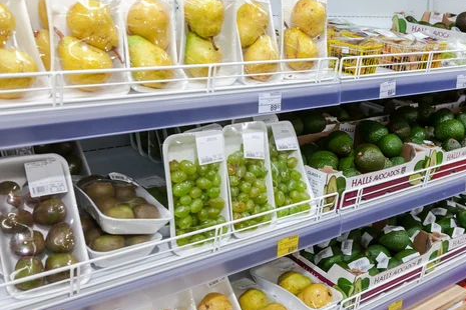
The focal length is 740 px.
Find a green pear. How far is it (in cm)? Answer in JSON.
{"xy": [148, 60], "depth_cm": 137.1}
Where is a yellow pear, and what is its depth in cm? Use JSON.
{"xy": [83, 62], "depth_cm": 129.4}
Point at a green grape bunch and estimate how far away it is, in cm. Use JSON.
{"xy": [196, 200], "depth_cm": 148.1}
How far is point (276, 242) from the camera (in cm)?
153.5
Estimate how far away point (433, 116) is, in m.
2.092
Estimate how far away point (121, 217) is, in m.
1.392
